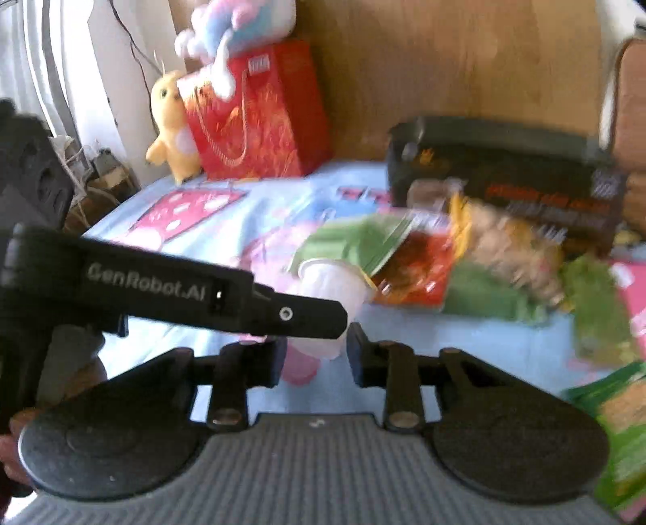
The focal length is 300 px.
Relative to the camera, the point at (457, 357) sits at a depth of 0.082 m.
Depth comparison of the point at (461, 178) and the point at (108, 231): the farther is the point at (108, 231).
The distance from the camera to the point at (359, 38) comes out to 0.334 m.
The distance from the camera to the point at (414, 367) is 0.078 m.
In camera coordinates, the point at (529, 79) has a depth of 0.248 m.
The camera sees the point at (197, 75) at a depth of 0.367 m.
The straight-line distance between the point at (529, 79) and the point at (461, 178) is 0.231 m.
